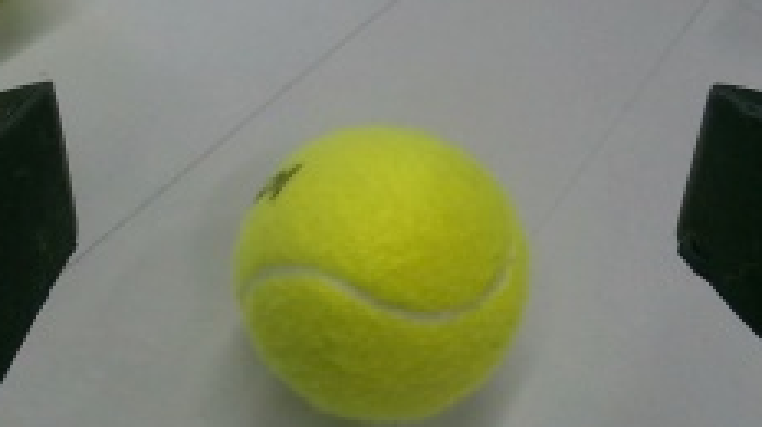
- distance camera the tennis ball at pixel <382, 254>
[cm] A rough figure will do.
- 13 cm
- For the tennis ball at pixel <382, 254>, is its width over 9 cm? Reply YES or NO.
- NO
